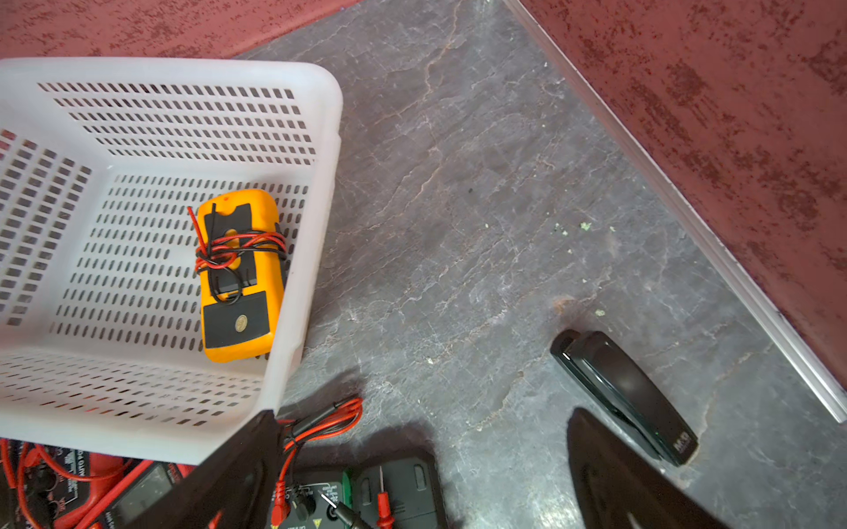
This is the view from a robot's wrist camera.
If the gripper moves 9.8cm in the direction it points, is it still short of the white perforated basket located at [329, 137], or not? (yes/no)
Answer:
Yes
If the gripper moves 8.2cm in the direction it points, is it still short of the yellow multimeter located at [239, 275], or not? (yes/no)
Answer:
Yes
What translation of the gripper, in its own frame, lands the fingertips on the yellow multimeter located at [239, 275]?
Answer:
15.2cm to the left / 3.5cm down / 15.4cm forward
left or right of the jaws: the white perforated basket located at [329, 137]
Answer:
Left
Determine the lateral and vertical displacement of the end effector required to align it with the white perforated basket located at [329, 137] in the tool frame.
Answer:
6.6cm to the left / 6.6cm up
